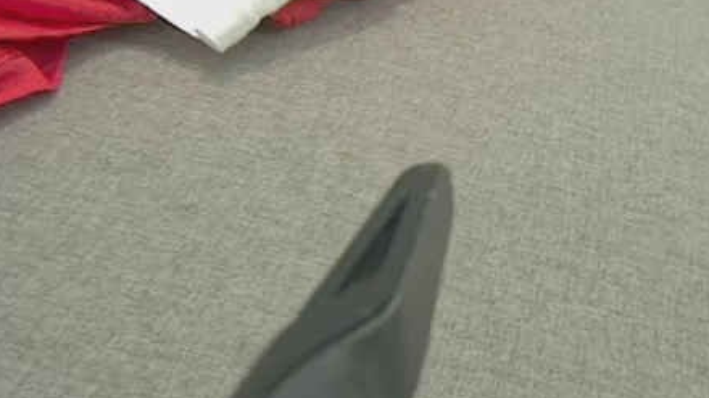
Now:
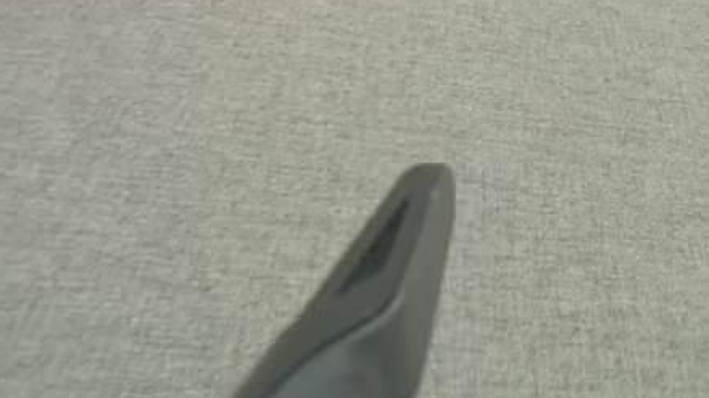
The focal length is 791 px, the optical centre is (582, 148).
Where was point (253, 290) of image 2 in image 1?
[526, 309]
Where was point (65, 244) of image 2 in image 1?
hidden
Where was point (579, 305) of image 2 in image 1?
out of view
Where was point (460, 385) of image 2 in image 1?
out of view
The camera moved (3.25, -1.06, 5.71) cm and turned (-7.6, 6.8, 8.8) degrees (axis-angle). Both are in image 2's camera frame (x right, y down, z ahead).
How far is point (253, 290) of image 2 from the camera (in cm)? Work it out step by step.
In image 1: (526, 309)
Lens distortion: small
With the camera's turn undone = (526, 309) rotated by (7.6, -6.8, -8.8) degrees = (450, 218)
Parallax in x = 450 − 253 = 197 px
Pixels from centre = 450 − 582 = -132 px
Depth = (focal length × move right − pixels from centre × move ahead) ÷ parallax = (791 × 3.25 − (-132) × 5.71) ÷ 197 = (2570.75 − (-753.72)) ÷ 197 = 3324.47 ÷ 197 = 16.9 cm
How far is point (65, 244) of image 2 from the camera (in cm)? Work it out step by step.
In image 1: hidden, so can't triangulate
Estimated depth ≈ 16.6 cm
